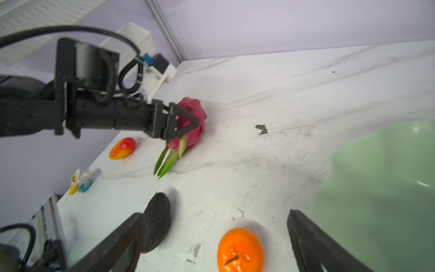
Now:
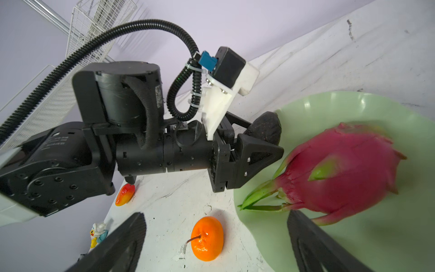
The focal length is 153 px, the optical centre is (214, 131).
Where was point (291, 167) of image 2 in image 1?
moved
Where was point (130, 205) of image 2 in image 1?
[127, 162]
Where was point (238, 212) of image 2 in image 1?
hidden
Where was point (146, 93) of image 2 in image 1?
moved
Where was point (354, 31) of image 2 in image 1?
out of view
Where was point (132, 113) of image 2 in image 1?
moved
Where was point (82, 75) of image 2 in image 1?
moved
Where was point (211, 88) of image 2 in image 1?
moved
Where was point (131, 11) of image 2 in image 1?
out of view
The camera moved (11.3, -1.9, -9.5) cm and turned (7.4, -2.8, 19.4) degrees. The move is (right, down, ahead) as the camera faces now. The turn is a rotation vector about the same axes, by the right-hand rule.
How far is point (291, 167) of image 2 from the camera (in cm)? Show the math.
Match in image 1: it moved, so can't triangulate
Depth ≈ 19.7 cm
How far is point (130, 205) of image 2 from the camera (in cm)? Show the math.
Match in image 1: (127, 162)
Lens distortion: small, but non-square pixels can throw off triangulation
Depth ≈ 54.9 cm
